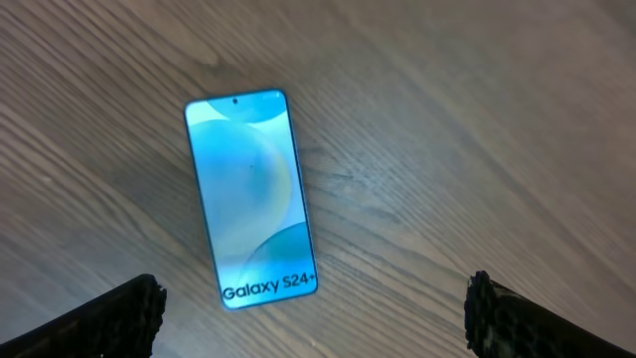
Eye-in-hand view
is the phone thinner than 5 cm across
No.
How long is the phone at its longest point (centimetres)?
15.8 cm.
